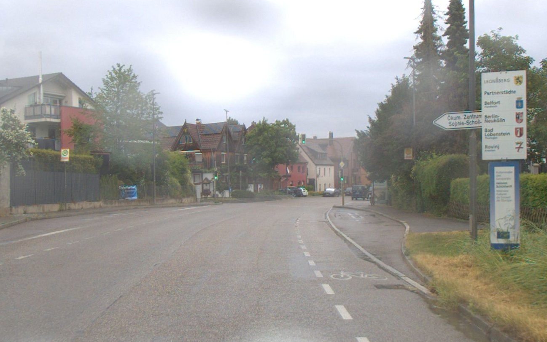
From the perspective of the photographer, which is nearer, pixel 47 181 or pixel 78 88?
pixel 47 181

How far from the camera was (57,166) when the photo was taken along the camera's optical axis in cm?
3703

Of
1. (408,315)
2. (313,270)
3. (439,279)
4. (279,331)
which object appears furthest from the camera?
(313,270)

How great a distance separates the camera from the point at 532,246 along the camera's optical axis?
9023mm

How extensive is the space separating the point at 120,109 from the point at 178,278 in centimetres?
4319

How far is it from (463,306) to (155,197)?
4522 centimetres

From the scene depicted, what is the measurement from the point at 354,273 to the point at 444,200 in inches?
737

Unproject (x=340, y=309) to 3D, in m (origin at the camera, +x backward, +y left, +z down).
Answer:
(-8.97, -0.88, 1.74)

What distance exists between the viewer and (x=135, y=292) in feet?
33.5

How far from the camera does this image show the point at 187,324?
781 centimetres

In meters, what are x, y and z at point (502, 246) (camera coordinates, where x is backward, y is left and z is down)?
(-9.80, -3.28, 1.04)

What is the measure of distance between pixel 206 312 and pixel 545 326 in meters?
4.09

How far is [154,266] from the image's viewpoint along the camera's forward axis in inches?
531

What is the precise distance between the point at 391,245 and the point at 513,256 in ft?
33.3

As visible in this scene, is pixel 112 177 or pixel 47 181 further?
pixel 112 177

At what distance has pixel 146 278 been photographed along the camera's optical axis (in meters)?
11.8

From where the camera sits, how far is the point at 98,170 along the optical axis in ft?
143

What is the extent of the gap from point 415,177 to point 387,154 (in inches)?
96.1

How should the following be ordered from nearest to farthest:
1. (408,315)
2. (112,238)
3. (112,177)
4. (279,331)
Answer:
(279,331) → (408,315) → (112,238) → (112,177)

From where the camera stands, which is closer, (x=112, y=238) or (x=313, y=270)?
(x=313, y=270)

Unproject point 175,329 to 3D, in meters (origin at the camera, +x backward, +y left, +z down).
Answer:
(-7.59, 1.10, 1.70)

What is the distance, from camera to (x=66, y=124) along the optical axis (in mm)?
58680

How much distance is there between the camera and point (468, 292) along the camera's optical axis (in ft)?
28.9
